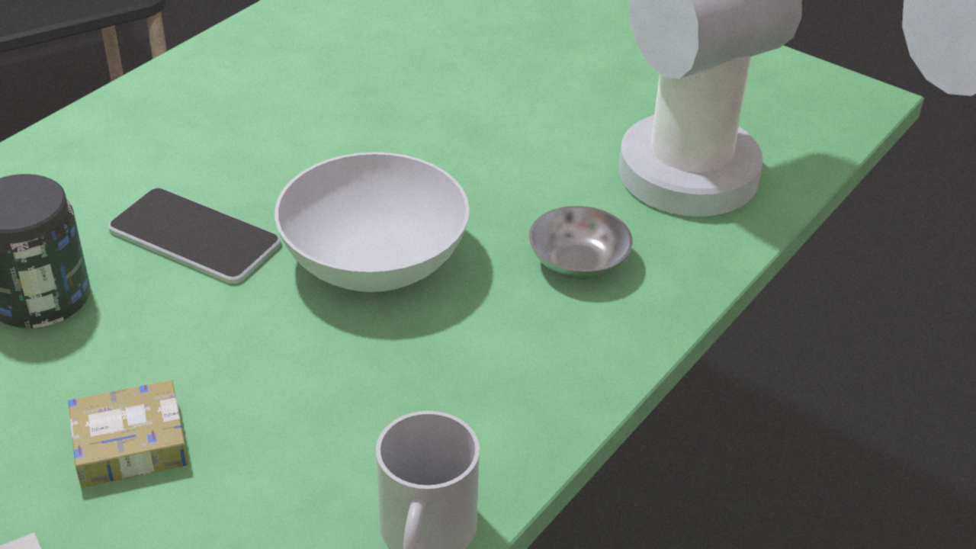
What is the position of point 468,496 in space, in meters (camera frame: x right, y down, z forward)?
(-0.014, 0.160, 0.961)

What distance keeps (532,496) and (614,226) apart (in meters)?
0.323

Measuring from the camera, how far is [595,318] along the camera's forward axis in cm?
119.6

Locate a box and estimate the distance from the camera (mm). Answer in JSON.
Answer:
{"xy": [126, 433], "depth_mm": 1042}

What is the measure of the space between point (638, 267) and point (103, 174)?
54.3 cm

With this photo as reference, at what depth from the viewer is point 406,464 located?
1.016m

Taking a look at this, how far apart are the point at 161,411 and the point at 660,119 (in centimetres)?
55.5

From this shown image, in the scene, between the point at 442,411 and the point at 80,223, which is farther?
the point at 80,223

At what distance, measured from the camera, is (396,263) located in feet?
4.067

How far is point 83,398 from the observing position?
1.069m

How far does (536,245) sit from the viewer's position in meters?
1.242

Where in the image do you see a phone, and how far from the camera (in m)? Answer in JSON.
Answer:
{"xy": [195, 235], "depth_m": 1.257}

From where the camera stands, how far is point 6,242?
1.100 meters

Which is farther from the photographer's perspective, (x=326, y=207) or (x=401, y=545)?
(x=326, y=207)

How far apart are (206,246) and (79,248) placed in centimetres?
12.5

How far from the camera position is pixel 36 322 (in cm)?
115.6

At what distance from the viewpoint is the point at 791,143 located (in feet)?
4.630

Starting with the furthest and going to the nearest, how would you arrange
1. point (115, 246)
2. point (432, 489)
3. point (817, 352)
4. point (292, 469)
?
point (817, 352) > point (115, 246) > point (292, 469) > point (432, 489)

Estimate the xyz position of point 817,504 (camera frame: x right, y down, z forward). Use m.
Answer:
(0.535, 0.373, 2.161)
